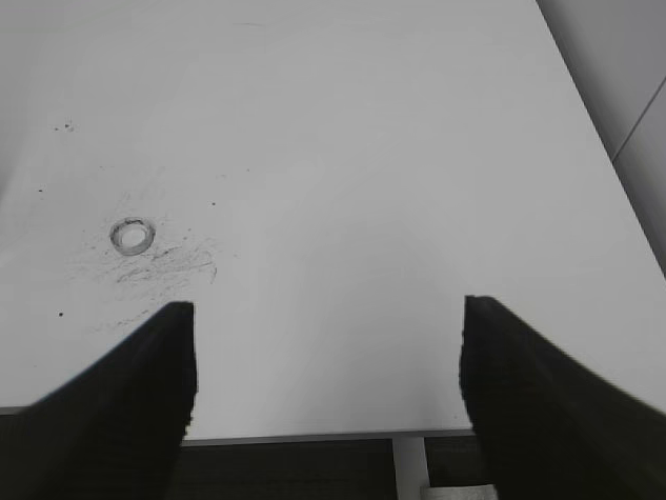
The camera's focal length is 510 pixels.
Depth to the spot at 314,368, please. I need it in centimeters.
35.1 cm
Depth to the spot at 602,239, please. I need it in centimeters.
40.7 cm
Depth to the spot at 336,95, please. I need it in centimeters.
49.6 cm
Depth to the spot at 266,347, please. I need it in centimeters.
35.9 cm
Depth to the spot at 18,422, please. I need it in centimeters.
7.4 cm
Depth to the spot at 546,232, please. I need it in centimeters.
41.0 cm
